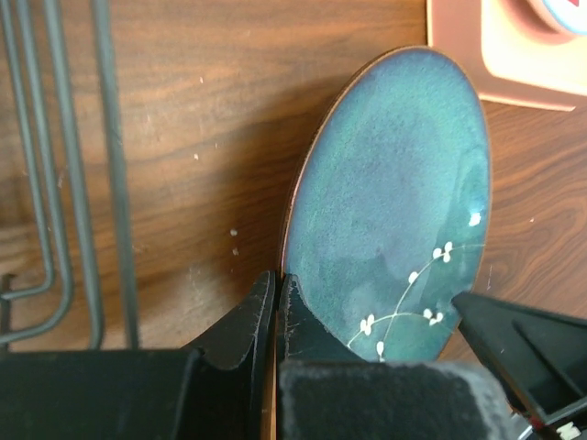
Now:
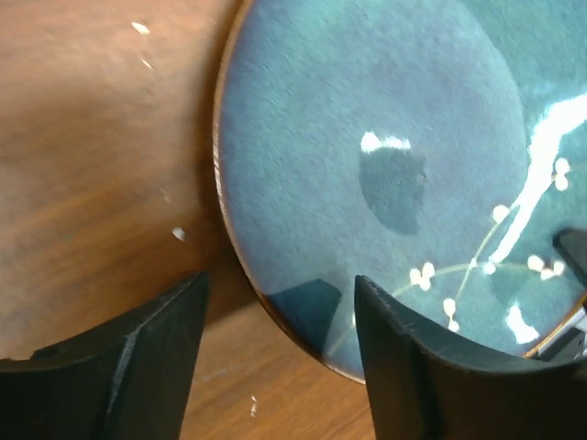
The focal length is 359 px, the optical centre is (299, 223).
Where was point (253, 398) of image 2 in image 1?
out of view
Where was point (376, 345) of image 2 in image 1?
on the gripper
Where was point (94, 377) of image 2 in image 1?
on the gripper
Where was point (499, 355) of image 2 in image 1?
on the gripper
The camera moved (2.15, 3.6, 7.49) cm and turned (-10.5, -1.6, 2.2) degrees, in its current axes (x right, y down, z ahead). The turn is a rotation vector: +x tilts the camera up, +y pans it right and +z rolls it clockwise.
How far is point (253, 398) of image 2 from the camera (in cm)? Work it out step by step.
Same point in image 1: out of view, so can't triangulate
Estimated depth ≈ 18.5 cm
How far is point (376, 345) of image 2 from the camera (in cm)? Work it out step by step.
Same point in image 1: it moves with the camera, so can't triangulate
Estimated depth ≈ 10.6 cm
